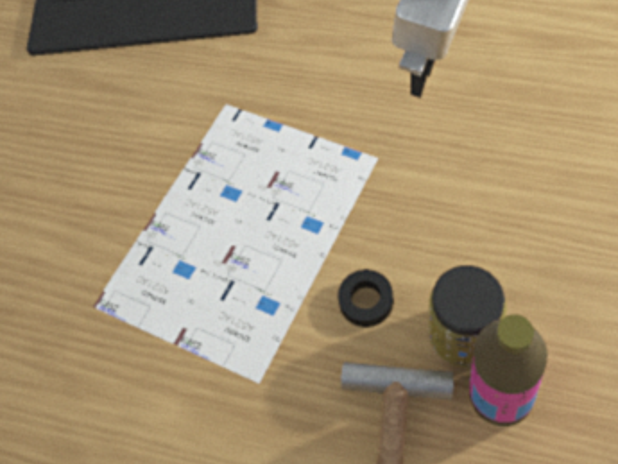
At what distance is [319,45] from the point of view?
1.122 m

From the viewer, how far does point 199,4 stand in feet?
3.819

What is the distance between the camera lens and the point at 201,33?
1.139 metres

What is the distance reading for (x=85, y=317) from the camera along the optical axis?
97.7 cm

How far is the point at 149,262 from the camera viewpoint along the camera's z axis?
3.281ft

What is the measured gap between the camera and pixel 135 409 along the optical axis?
0.922 metres

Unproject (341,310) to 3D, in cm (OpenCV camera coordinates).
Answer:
(3.5, 8.2, 93.8)

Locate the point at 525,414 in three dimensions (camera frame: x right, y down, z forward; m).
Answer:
(0.210, 0.175, 0.857)

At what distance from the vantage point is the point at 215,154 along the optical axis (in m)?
1.059

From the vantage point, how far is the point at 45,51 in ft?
3.796

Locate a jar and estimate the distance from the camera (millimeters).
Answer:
(463, 310), 828 millimeters
